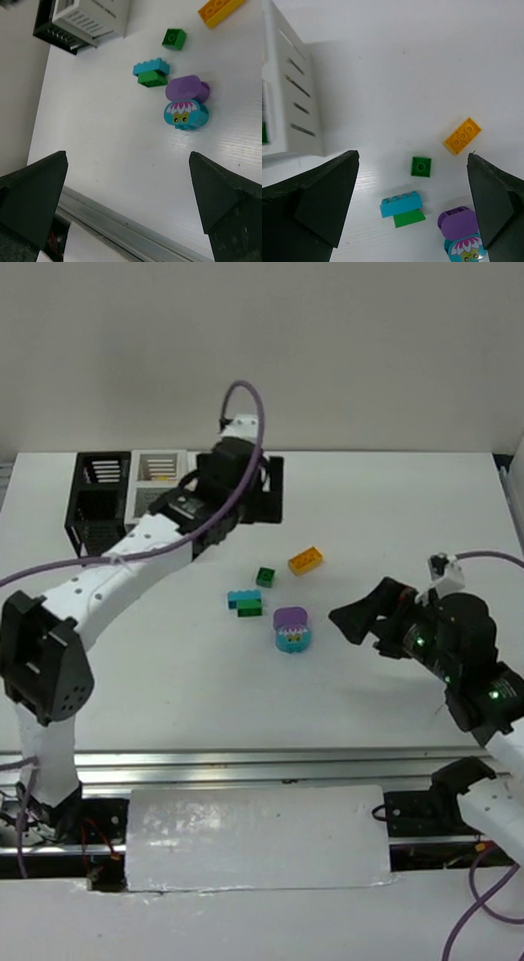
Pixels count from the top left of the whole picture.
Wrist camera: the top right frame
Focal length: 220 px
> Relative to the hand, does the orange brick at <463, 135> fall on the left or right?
right
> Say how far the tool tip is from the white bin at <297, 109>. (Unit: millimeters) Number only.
206
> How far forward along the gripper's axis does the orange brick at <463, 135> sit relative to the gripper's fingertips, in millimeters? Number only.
148
